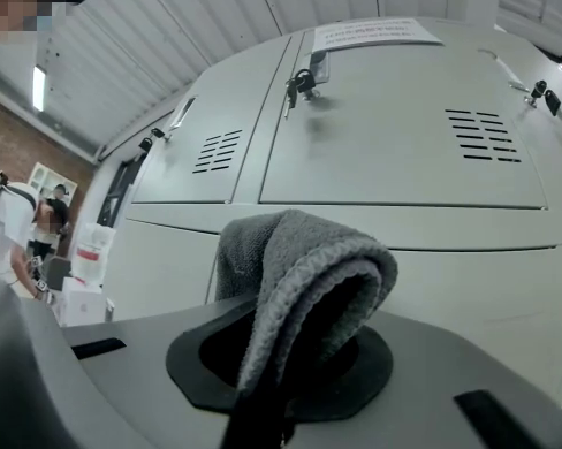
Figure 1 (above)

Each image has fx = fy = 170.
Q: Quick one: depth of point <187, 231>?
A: Approximately 179 mm.
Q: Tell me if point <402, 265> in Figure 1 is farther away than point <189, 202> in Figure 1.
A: Nope.
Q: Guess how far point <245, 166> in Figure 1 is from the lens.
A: Approximately 174 mm.
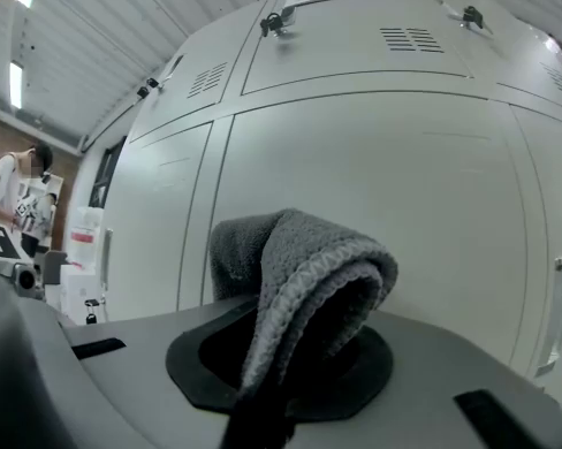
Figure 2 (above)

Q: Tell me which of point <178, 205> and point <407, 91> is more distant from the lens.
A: Point <178, 205>.
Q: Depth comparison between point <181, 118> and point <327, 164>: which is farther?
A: Point <181, 118>.
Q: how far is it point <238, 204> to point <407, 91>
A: Approximately 180 mm.
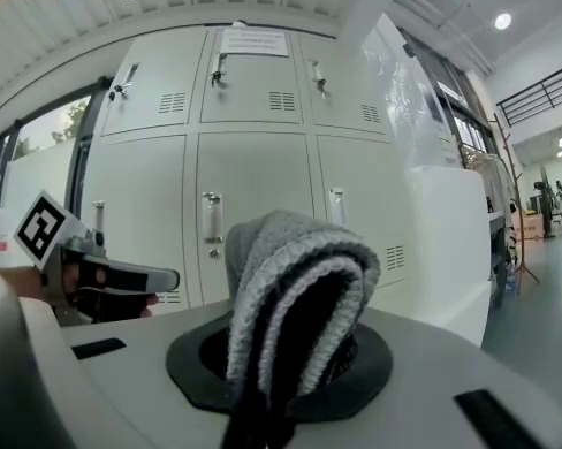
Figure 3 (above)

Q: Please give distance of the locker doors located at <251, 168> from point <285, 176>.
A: Approximately 79 mm.
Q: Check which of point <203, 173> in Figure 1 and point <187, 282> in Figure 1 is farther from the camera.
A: Point <203, 173> in Figure 1.
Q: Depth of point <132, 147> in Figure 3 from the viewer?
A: Approximately 319 mm.
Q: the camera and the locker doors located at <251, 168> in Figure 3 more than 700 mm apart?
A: Nope.
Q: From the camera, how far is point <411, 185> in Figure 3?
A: Approximately 464 mm.
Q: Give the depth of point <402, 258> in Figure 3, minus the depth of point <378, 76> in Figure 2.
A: 326 mm.
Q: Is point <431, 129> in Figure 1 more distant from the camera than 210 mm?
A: Nope.
